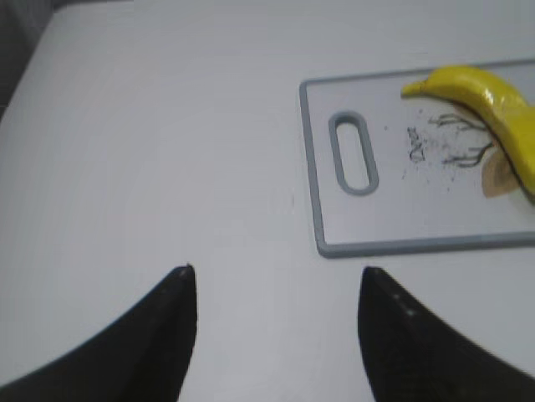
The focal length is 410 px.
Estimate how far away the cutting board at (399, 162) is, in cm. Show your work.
Real span ~ 17.9 cm
Edges: (308, 168), (490, 157)
Apparent span = sqrt((490 - 308)**2 + (168 - 157)**2) = 182 px
Distance from the camera = focal length * real span / apparent span = 410 * 17.9 / 182 = 40.3 cm
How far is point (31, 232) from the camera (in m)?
0.409
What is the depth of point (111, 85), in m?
0.528
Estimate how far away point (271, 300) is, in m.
0.350
